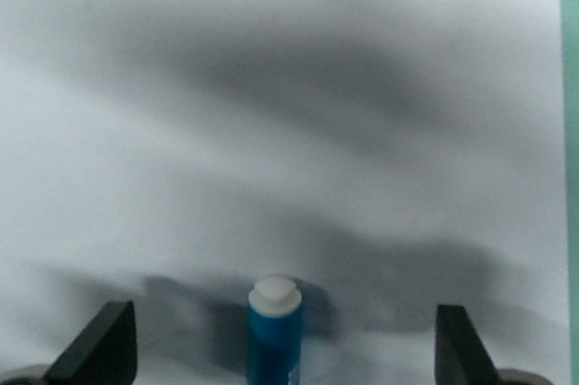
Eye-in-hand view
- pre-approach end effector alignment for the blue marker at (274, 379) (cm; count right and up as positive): -0.5, -1.6
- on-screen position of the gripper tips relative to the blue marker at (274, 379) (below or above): above
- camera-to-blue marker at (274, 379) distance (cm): 16.2
